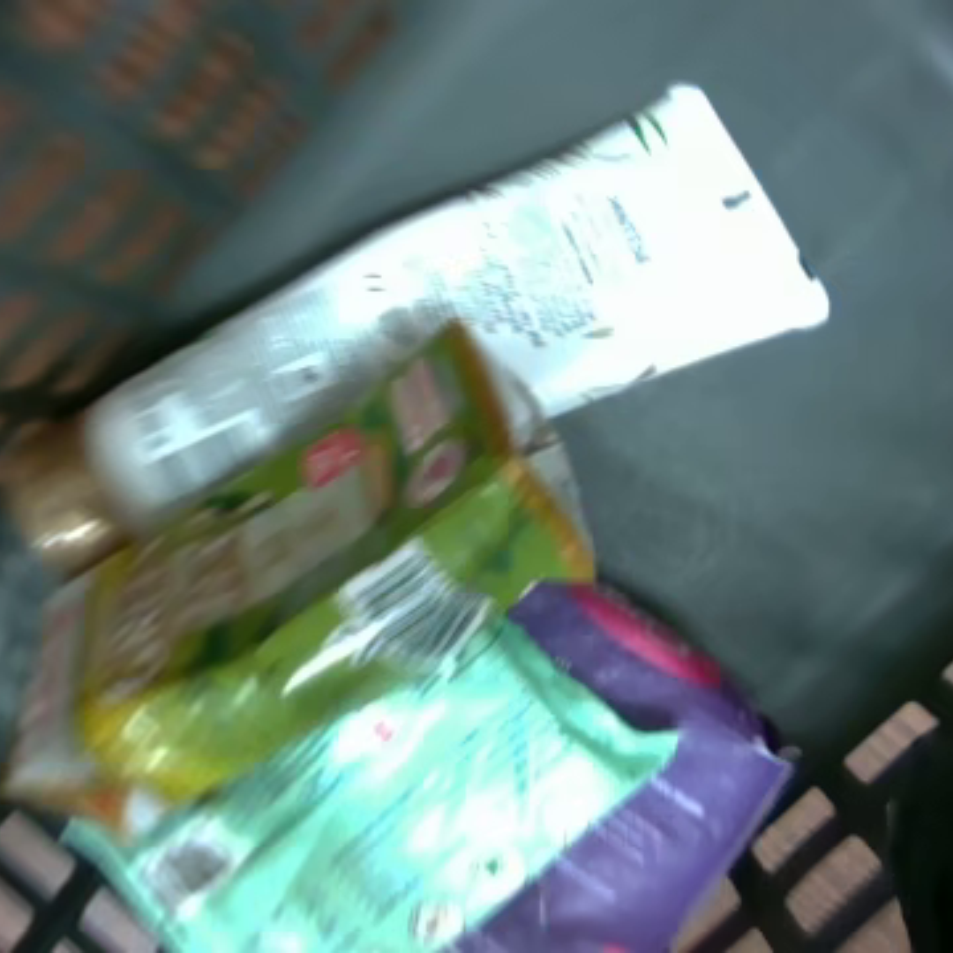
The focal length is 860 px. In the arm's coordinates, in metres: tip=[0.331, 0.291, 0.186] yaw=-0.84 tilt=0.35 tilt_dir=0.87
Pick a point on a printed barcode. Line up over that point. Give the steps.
Printed barcode: pixel (414, 612)
Going straight down, the gripper lands at: (441, 612)
Error right in the image ~ -0.006 m
Error up in the image ~ 0.000 m
Image right, in the arm's axes = (cos(yaw), sin(yaw)) = (cos(-0.84), sin(-0.84)) = (0.667, -0.745)
Image up, in the arm's axes = (-sin(yaw), cos(yaw)) = (0.745, 0.667)
Move = error right * image right + error up * image up = -0.006 * (0.667, -0.745) + 0.000 * (0.745, 0.667) = (-0.004, 0.004) m
New position = tip + move = (0.331, 0.291) + (-0.004, 0.004) = (0.327, 0.295) m
Distance to move = sqrt((-0.004)**2 + 0.004**2) = 0.006 m
Already lined up (within 0.02 m)? 0.006 < 0.02, so yes
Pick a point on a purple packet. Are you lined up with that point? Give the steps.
Purple packet: pixel (610, 901)
Going straight down, the gripper lands at: (441, 612)
Error right in the image ~ 0.041 m
Error up in the image ~ -0.081 m
Image right, in the arm's axes = (cos(yaw), sin(yaw)) = (cos(-0.84), sin(-0.84)) = (0.667, -0.745)
Image up, in the arm's axes = (-sin(yaw), cos(yaw)) = (0.745, 0.667)
Move = error right * image right + error up * image up = 0.041 * (0.667, -0.745) + (-0.081) * (0.745, 0.667) = (-0.033, -0.085) m
New position = tip + move = (0.331, 0.291) + (-0.033, -0.085) = (0.298, 0.206) m
Distance to move = sqrt((-0.033)**2 + (-0.085)**2) = 0.091 m
Lined up (within 0.02 m)? 0.091 >= 0.02, so no
